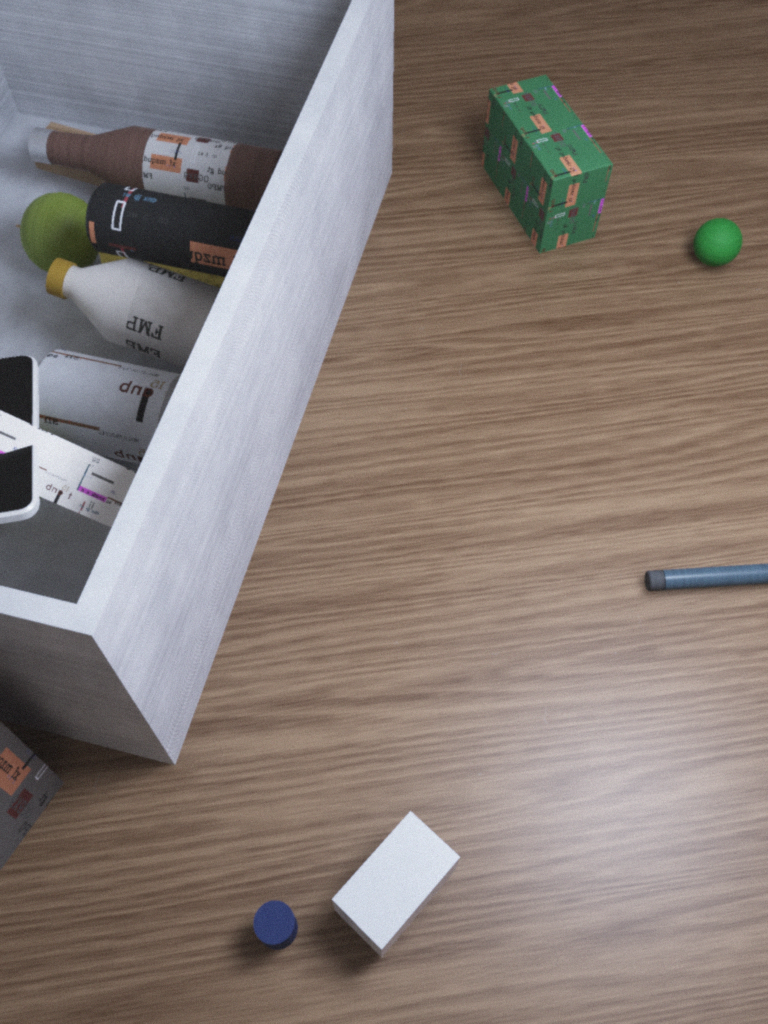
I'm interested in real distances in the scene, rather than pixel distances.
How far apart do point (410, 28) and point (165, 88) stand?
30.8cm

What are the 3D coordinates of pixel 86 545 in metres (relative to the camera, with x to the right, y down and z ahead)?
(-0.225, 0.025, 0.738)

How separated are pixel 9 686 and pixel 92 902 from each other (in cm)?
14.8

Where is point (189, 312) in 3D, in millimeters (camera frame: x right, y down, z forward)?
(-149, -153, 749)

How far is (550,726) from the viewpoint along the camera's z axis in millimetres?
671

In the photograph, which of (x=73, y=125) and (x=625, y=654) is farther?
(x=73, y=125)

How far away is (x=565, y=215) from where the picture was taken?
86.6 cm

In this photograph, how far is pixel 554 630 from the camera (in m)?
0.71

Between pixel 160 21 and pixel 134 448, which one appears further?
pixel 160 21

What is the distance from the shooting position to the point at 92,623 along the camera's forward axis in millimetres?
470

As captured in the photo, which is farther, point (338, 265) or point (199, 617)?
point (338, 265)

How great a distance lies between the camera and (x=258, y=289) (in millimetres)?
609

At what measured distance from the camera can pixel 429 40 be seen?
41.63 inches

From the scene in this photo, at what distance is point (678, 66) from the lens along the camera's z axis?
1.04m

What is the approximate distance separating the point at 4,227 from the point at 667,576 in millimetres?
670

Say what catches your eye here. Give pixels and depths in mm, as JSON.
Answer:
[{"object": "ball", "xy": [717, 242], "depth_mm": 857}, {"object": "box", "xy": [544, 163], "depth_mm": 834}]

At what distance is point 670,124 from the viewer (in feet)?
3.25

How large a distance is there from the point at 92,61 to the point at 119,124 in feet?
0.22
